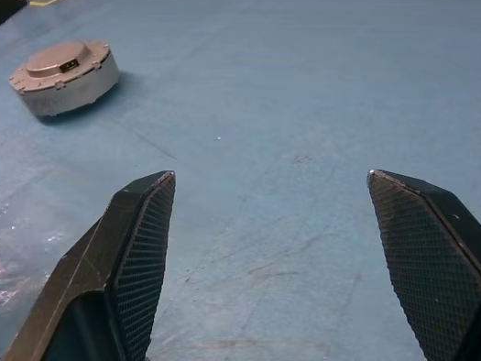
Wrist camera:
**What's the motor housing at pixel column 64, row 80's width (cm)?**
9.2 cm

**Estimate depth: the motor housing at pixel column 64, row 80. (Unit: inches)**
12.6 in

